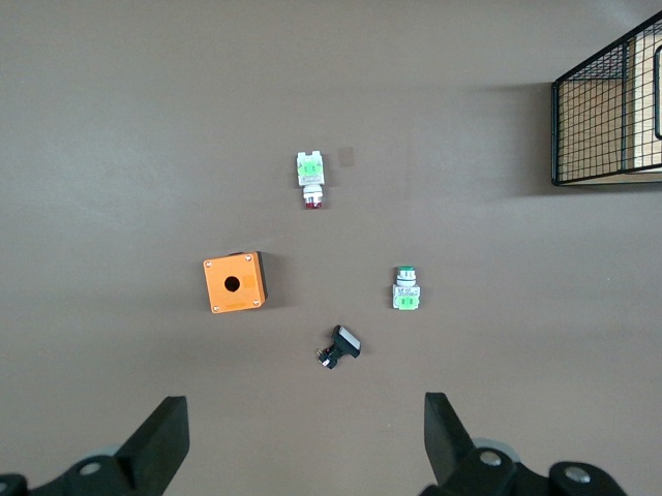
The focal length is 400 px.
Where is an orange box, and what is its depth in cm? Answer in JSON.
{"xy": [235, 276], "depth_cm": 56.3}
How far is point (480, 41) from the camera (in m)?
0.601
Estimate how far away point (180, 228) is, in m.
0.620
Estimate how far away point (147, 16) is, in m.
0.594
